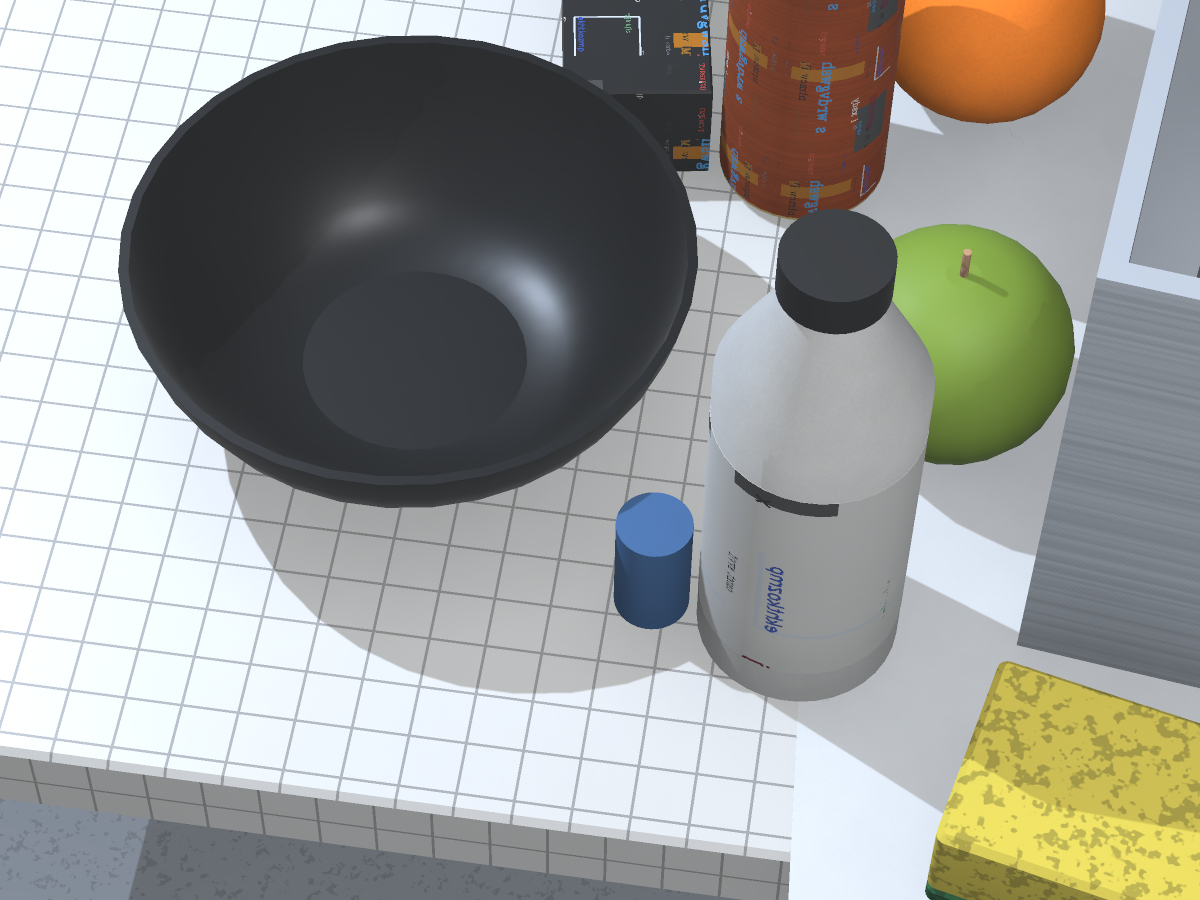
Relative to the camera, the bowl at x=408, y=268 sits at a depth of forty inches.
In this image, the depth of the bottle at x=813, y=467 is roughly thirty-three inches.
Measured in 3D, the distance from the spot at x=338, y=546 to the bottle at x=813, y=467 is seven inches.
The distance of the cylinder at x=653, y=560 from the bowl at x=408, y=268 is about six inches.
From the lens, the cylinder at x=653, y=560 is about thirty-six inches away.
Looking through the camera, the spot at x=218, y=203 is about thirty-nine inches away.
Measured from the camera, the closer of the spot at x=815, y=206 and the spot at x=910, y=383 is the spot at x=910, y=383.
The z-distance from the camera to the spot at x=76, y=731 is thirty-six inches.
